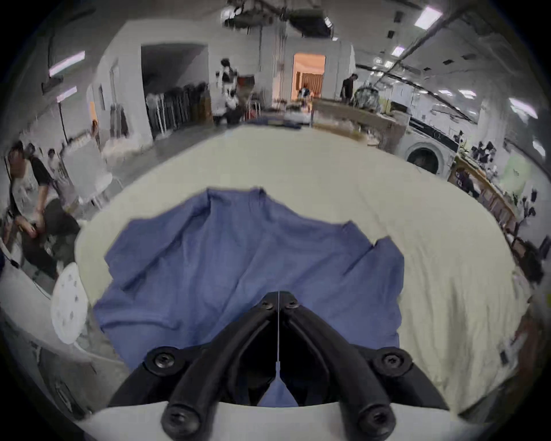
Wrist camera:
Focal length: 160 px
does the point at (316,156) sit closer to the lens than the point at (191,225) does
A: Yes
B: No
B: No
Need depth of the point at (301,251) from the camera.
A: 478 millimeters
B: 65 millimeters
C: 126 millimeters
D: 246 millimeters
D: 246 millimeters
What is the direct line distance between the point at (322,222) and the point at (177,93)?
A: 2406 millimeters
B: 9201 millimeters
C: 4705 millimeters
C: 4705 millimeters
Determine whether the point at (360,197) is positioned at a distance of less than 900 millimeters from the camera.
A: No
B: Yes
B: Yes
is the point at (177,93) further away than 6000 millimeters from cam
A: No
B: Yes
A: No
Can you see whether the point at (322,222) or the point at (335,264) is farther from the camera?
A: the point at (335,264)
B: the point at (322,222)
B: the point at (322,222)
